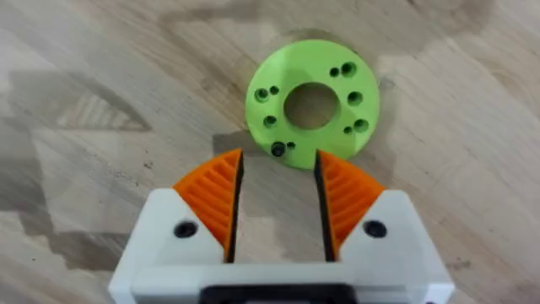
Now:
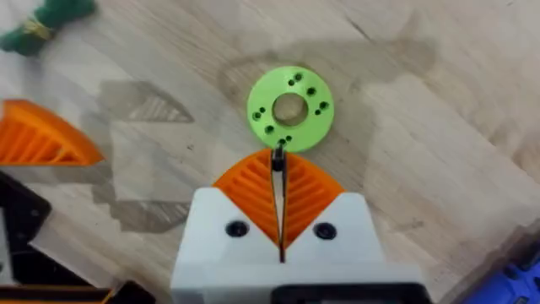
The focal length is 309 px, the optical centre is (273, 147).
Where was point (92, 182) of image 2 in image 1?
[19, 209]
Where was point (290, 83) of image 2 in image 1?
moved
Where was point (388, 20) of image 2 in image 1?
out of view
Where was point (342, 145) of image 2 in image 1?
[366, 164]
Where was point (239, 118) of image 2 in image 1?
[217, 126]
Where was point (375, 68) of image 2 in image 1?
[422, 52]
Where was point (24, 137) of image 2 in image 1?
out of view
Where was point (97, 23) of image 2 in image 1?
out of view
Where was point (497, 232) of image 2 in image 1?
out of view
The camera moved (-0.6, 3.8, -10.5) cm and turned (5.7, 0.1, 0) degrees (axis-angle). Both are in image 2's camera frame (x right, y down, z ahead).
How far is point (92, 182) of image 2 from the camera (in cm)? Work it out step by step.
Same point in image 1: (19, 209)
Lens distortion: small
With the camera's turn undone = (19, 209) rotated by (-5.7, -0.1, 0) degrees = (12, 242)
Parallax in x = 12 − 92 = -80 px
Pixels from centre = 12 − 273 = -261 px
Depth = (focal length × move right − pixels from centre × move ahead) / parallax = (309 × (-0.6) − (-261) × (-10.5)) / (-80) = (-185.4 − 2740.5) / (-80) = -2925.9 / (-80) = 36.6 cm
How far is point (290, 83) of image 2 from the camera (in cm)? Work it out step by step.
Same point in image 1: it moved, so can't triangulate
Estimated depth ≈ 31.0 cm
